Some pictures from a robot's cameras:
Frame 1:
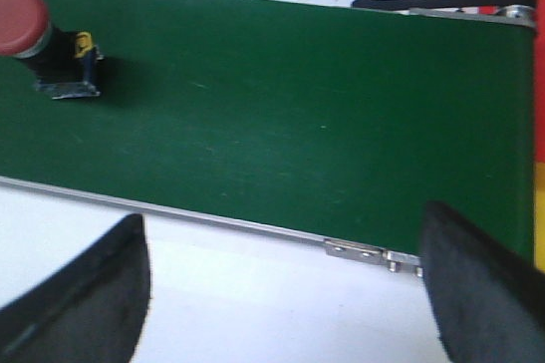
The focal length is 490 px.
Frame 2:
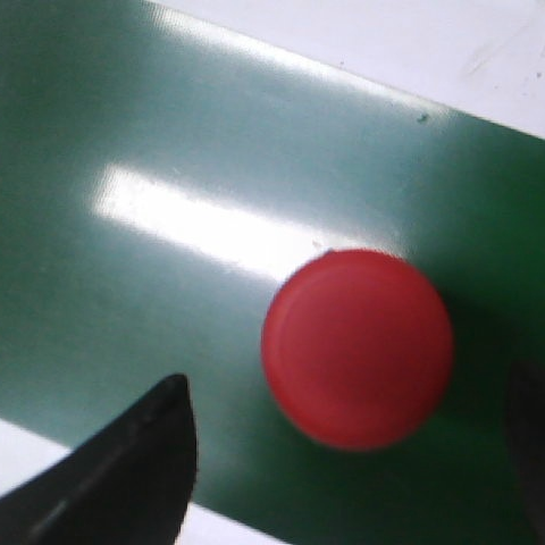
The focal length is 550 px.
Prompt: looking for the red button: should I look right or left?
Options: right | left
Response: right

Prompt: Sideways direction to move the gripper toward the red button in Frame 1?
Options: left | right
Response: left

